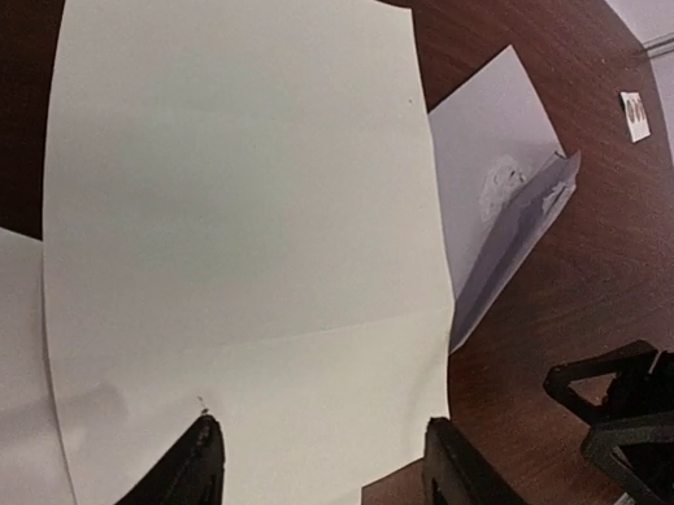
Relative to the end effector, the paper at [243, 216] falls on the left.
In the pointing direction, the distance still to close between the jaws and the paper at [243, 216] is 9.5 cm.
